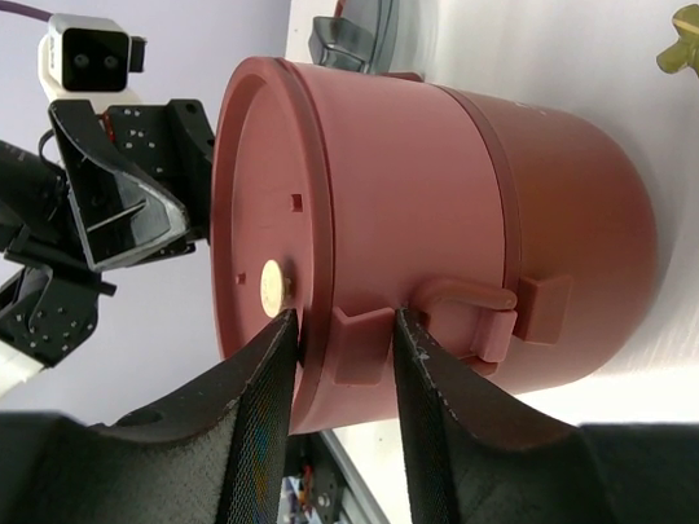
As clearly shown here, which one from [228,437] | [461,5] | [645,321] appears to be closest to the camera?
[228,437]

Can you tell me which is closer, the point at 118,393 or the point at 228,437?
the point at 228,437

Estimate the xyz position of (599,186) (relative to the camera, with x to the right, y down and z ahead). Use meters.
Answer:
(0.094, -0.028, 0.188)

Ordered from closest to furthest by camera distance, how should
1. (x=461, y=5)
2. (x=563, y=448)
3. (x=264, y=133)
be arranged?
(x=563, y=448) < (x=264, y=133) < (x=461, y=5)

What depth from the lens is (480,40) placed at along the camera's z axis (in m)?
0.32

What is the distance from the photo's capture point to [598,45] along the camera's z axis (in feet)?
0.80

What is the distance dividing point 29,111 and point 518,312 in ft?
2.24

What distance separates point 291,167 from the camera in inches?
6.65

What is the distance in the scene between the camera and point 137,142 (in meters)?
0.32

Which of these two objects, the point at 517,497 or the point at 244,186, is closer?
the point at 517,497

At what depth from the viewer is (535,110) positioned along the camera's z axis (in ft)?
0.66

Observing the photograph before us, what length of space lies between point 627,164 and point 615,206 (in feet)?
0.10

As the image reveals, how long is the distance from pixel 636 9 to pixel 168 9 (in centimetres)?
60.3

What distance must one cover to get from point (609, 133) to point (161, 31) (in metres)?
0.61

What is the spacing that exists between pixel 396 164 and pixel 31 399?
817mm

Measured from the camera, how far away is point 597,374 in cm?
24.8

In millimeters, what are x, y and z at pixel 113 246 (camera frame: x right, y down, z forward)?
(-131, -9, 281)

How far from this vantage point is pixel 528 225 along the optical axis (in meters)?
0.17

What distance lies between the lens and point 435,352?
0.368ft

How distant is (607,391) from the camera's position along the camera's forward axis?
0.798 feet

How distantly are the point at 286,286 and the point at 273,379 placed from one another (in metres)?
0.08

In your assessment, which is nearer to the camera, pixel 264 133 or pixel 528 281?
pixel 528 281

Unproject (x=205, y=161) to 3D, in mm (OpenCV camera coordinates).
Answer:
(-88, -62, 310)
